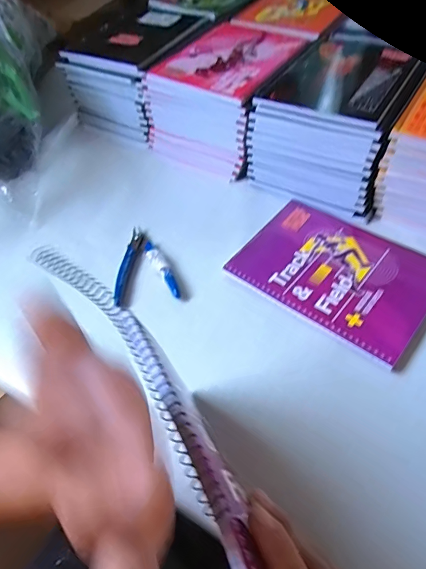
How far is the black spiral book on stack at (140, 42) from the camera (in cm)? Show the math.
Opposite edges: (58, 65), (206, 20)
Physical span ~ 24.1 cm
Apparent span = sqrt((206 - 58)**2 + (65 - 20)**2) = 155 px
Focal length ~ 410 px
Distance from the camera = focal length * physical span / apparent span = 410 * 24.1 / 155 = 63.7 cm
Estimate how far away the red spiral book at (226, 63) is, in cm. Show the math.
Opposite edges: (148, 87), (306, 41)
Physical span ~ 22.6 cm
Apparent span = sqrt((306 - 148)**2 + (87 - 41)**2) = 165 px
Distance from the camera = focal length * physical span / apparent span = 410 * 22.6 / 165 = 56.2 cm
